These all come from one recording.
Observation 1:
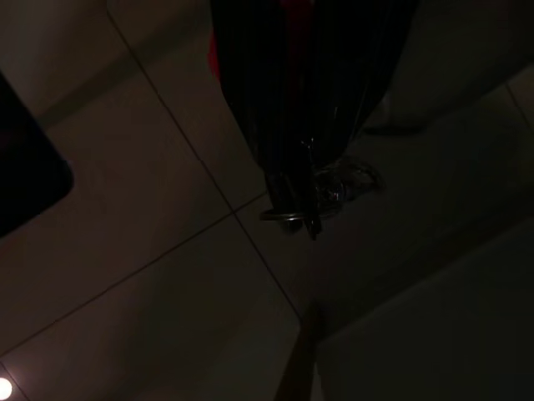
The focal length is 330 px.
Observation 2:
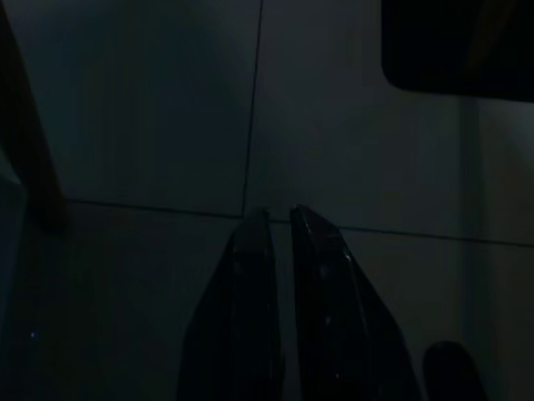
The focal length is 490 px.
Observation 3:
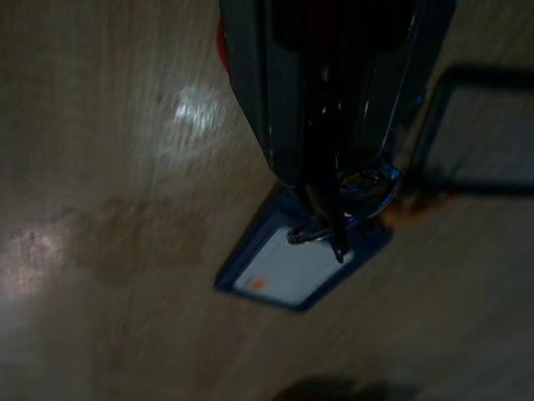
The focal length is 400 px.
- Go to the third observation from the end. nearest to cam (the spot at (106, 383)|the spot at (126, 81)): The spot at (126, 81)
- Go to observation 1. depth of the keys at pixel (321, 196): 94 mm
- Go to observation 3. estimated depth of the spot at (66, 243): 236 mm
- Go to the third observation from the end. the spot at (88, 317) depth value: 748 mm
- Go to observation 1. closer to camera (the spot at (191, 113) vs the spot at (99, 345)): The spot at (191, 113)
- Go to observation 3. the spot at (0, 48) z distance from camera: 157 mm
